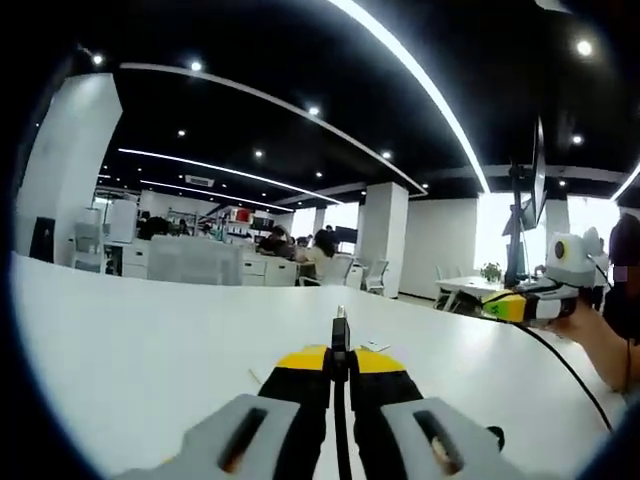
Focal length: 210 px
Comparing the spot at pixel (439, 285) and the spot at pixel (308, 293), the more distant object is the spot at pixel (439, 285).
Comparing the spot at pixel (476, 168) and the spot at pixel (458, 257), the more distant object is the spot at pixel (458, 257).
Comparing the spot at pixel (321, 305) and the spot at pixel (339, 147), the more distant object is the spot at pixel (339, 147).
